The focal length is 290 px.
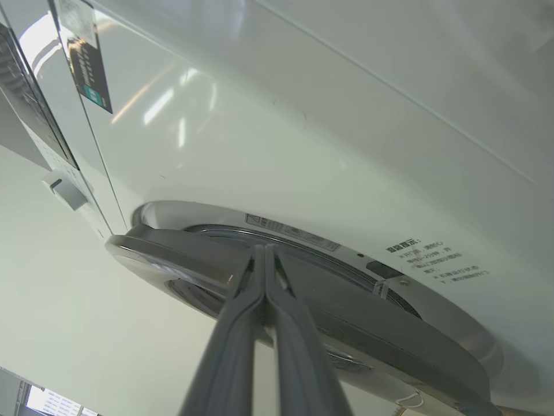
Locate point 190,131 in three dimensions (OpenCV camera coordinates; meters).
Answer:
(-0.050, -0.044, 0.159)

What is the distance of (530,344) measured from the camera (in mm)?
202

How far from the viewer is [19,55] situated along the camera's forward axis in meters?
0.169

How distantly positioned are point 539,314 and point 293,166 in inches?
6.60

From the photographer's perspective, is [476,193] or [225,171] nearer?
[476,193]

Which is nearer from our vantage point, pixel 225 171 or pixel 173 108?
pixel 173 108

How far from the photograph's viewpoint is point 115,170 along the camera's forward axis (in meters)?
0.234

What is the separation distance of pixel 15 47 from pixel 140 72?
11.0 cm

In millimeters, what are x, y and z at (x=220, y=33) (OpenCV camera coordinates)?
(-26, -80, 127)

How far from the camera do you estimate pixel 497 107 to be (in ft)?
0.566

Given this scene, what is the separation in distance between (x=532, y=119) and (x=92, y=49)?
262mm

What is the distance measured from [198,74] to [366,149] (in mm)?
84

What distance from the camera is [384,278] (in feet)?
0.739

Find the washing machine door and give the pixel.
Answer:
(349, 323)

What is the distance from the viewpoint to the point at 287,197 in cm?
17.1

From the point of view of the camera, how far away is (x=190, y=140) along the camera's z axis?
0.164 m

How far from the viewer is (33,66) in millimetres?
172

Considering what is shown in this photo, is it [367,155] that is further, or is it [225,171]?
[225,171]
